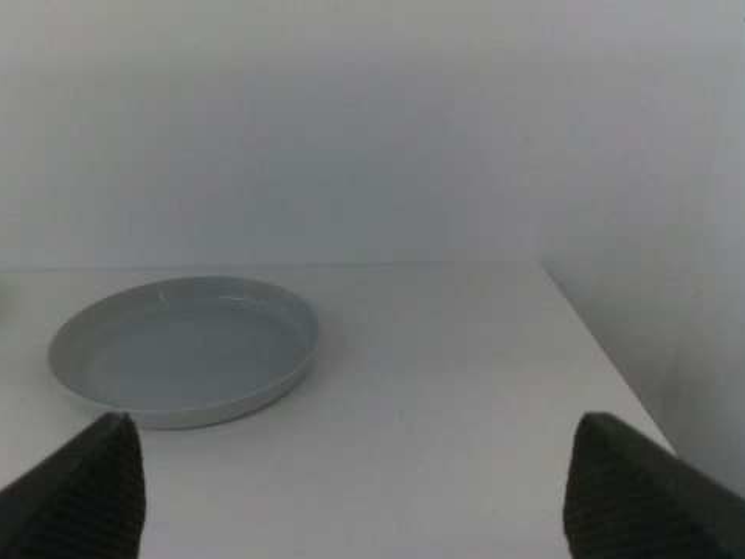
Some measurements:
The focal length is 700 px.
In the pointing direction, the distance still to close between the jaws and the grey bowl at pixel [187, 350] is 36.2 centimetres.
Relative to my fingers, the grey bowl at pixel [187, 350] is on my left.
